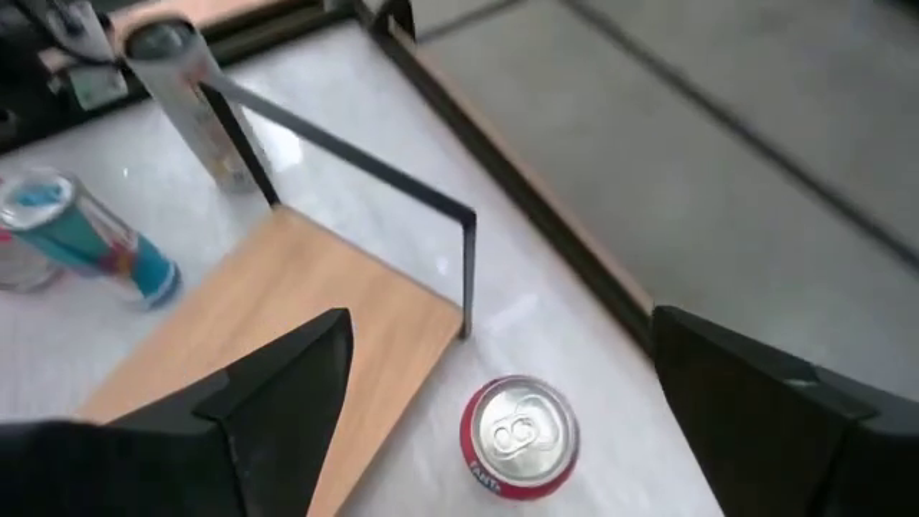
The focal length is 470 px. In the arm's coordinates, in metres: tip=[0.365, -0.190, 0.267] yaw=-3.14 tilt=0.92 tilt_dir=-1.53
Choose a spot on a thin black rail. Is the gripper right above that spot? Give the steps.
Thin black rail: at (345, 144)
Spot straight below the gripper: (492, 452)
Offset right in the image ≈ -0.081 m
Offset up in the image ≈ 0.153 m
Image right, in the arm's axes = (cos(yaw), sin(yaw)) = (cos(-3.14), sin(-3.14)) = (-1.000, -0.002)
Image up, in the arm's axes = (-sin(yaw), cos(yaw)) = (0.002, -1.000)
Move = offset right × image right + offset up × image up = -0.081 × (-1.000, -0.002) + 0.153 × (0.002, -1.000) = (0.081, -0.153) m
Target = tip + move = (0.365, -0.190) + (0.081, -0.153) = (0.446, -0.343) m
Length of the move = √(0.081² + (-0.153)²) = 0.173 m
Lined up (within 0.02 m)? 0.173 ≥ 0.02, so no
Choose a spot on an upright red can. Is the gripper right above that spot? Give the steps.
Upright red can: at (519, 431)
Spot straight below the gripper: (492, 452)
Offset right in the image ≈ 0.014 m
Offset up in the image ≈ 0.010 m
Image right, in the arm's axes = (cos(yaw), sin(yaw)) = (cos(-3.14), sin(-3.14)) = (-1.000, -0.002)
Image up, in the arm's axes = (-sin(yaw), cos(yaw)) = (0.002, -1.000)
Move = offset right × image right + offset up × image up = 0.014 × (-1.000, -0.002) + 0.010 × (0.002, -1.000) = (-0.014, -0.010) m
Target = tip + move = (0.365, -0.190) + (-0.014, -0.010) = (0.351, -0.200) m
Length of the move = √((-0.014)² + (-0.010)²) = 0.017 m
Lined up (within 0.02 m)? 0.017 < 0.02, so yes
